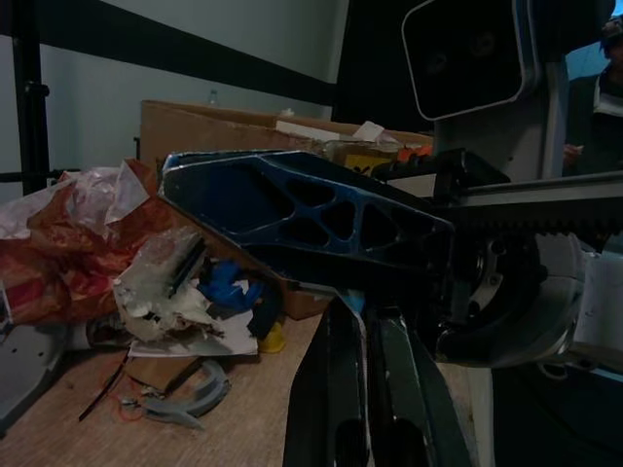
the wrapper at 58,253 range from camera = 0.26m
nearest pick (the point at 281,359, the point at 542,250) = the point at 542,250
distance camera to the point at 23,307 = 0.25m
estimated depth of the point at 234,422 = 0.26m
